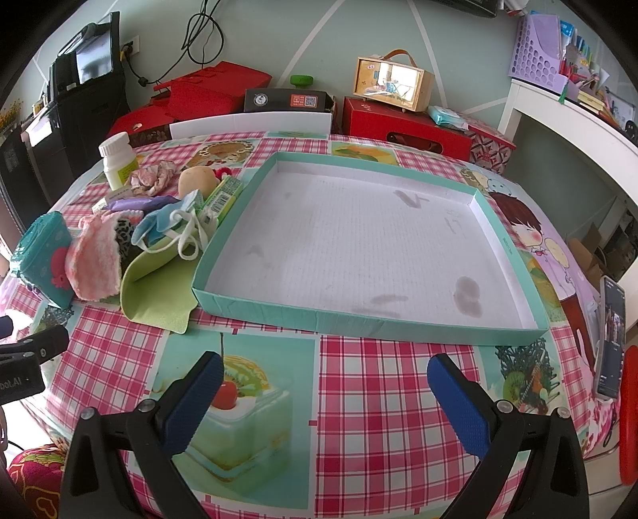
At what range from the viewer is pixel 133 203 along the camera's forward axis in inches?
8.03

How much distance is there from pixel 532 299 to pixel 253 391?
0.25 meters

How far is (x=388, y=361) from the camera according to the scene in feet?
0.52

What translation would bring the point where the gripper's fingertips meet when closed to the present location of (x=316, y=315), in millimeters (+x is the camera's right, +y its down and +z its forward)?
(-5, -16, 21)

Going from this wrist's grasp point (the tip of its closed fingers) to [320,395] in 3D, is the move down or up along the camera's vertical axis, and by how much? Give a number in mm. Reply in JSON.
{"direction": "down", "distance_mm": 34}

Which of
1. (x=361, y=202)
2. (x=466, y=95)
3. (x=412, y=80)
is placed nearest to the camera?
(x=361, y=202)

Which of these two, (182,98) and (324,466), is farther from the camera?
(182,98)

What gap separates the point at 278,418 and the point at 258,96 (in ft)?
1.87

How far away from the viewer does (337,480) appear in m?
0.10

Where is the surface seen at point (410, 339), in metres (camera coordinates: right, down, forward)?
(0.062, 0.041, 0.162)

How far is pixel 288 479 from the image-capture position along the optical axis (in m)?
0.10

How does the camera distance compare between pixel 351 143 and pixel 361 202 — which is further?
pixel 351 143

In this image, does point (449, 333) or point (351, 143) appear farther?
point (351, 143)

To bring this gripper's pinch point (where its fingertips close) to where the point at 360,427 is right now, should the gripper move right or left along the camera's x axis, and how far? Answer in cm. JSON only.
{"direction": "right", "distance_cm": 2.1}

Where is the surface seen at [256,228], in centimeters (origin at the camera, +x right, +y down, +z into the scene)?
(-6.6, -5.2, 23.2)

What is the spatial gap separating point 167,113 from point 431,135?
2.200 ft

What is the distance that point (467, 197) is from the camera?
295 millimetres

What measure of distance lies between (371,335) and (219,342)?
0.11 m

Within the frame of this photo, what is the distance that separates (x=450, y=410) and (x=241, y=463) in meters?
0.12

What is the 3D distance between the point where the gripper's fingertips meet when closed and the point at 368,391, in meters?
0.05

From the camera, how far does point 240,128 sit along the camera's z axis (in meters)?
0.45

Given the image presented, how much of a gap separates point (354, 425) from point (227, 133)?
0.53 meters

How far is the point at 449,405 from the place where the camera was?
0.258 ft

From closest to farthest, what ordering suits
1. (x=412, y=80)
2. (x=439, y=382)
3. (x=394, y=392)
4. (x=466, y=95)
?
(x=439, y=382) < (x=394, y=392) < (x=412, y=80) < (x=466, y=95)

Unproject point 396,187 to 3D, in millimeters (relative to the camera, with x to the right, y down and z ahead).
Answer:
(99, -127, 304)

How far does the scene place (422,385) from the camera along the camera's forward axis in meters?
0.15

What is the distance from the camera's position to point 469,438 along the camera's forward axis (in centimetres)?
6.0
